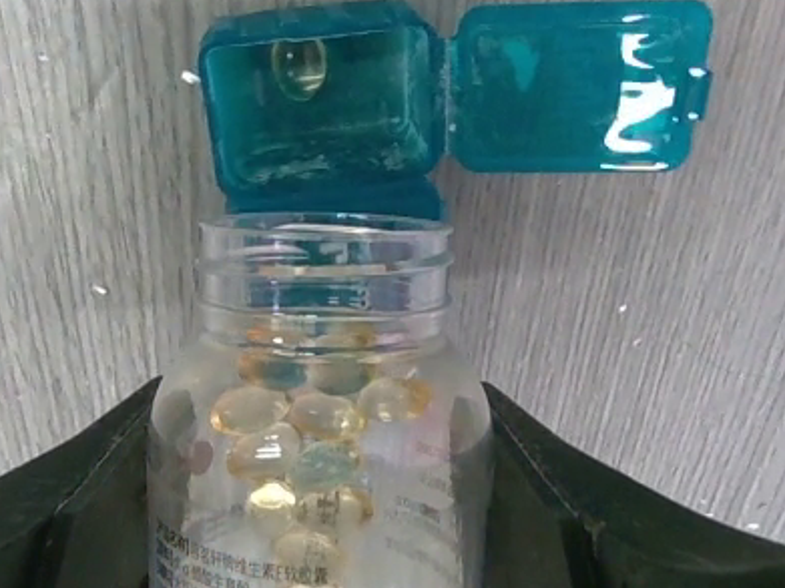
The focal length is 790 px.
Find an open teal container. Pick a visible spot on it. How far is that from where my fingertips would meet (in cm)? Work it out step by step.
Where the fingertips would meet: at (321, 394), depth ≈ 14.9 cm
Open teal container: at (314, 101), depth ≈ 12.8 cm
Forward = object depth - fingertip depth = 12.8 - 14.9 = -2.1 cm
Right of the fingertips ≈ -0.1 cm
Down from the fingertips ≈ -5.0 cm
Total distance = √(forward² + right² + down²) = √((-2.1)² + (-0.1)² + (-5.0)²) = 5.4 cm
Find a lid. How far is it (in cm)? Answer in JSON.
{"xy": [575, 87], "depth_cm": 12.6}
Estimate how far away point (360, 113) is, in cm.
13.0
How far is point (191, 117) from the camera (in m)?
0.149
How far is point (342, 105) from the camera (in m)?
0.129
